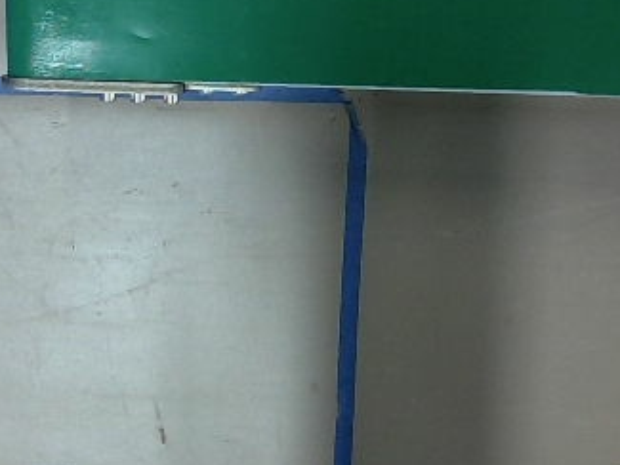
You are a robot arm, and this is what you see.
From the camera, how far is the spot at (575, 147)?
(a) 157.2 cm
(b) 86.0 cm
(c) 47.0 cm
c

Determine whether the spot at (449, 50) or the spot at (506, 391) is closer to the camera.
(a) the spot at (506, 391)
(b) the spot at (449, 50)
b

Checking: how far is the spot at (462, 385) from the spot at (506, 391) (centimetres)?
2.5 cm.

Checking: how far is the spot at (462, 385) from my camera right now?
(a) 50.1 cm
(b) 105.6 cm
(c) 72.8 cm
a

